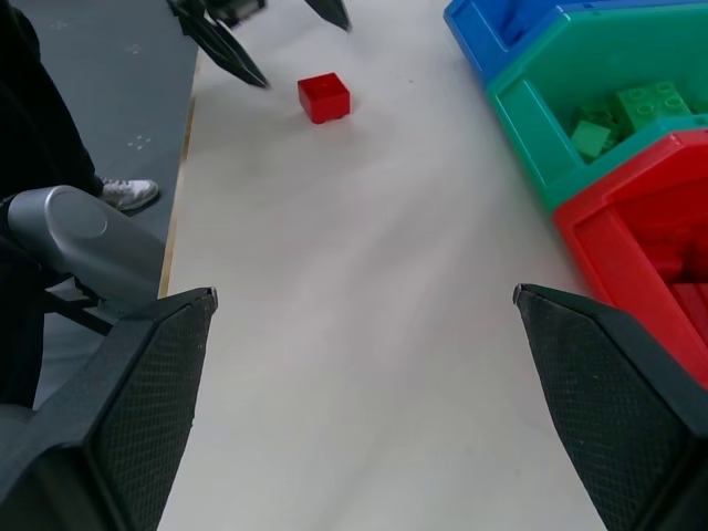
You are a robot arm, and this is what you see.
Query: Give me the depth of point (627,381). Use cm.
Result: I'd say 6.5 cm.
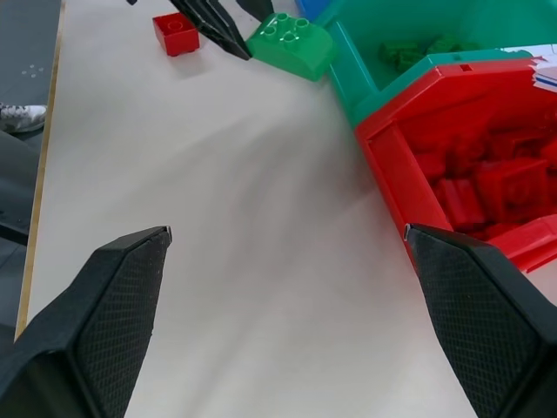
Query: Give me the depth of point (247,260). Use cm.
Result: I'd say 21.8 cm.
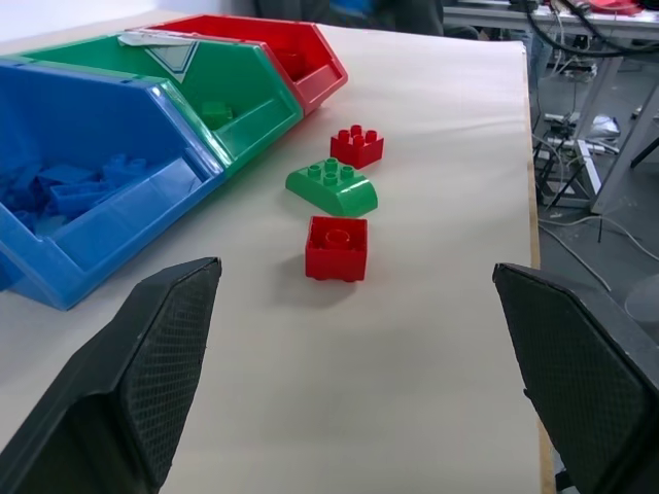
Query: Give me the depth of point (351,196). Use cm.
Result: I'd say 26.3 cm.
